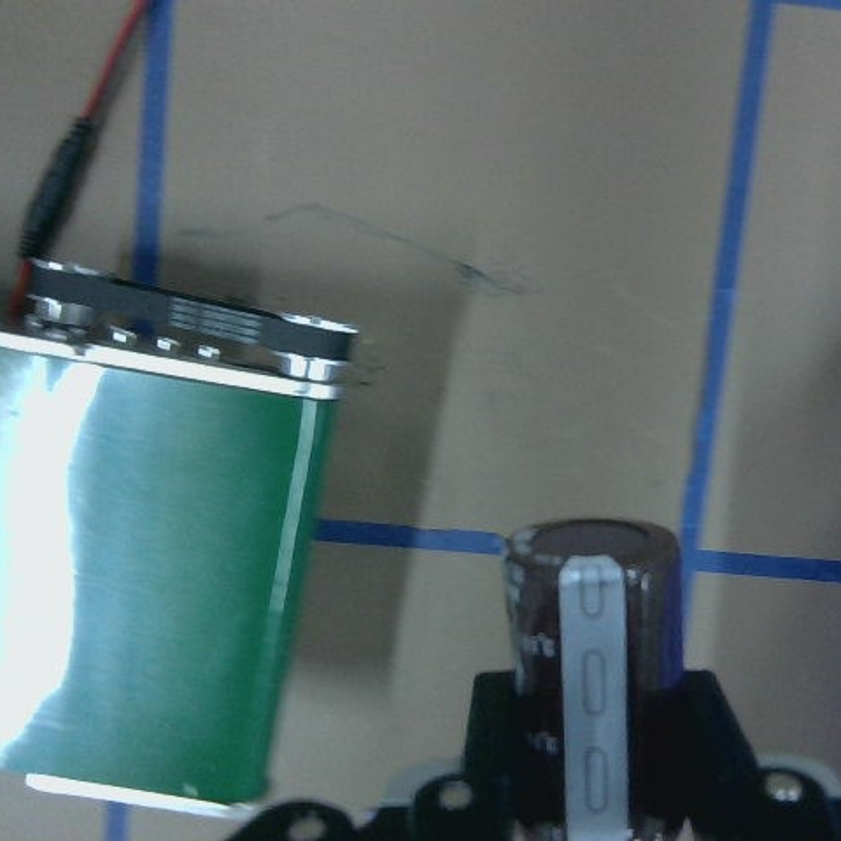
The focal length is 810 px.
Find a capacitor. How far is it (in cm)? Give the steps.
Position in the image: (593, 586)
Endpoints: (516, 681), (681, 677)
Span in pixels = √((681 - 516)² + (681 - 677)²) = 165 px
Physical span ≈ 2.7 cm
Distance from the camera = focal length · physical span / span in pixels = 810 · 2.7 / 165 = 13.3 cm
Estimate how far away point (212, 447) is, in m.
0.264
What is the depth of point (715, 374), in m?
0.339
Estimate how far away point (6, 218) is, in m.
0.315
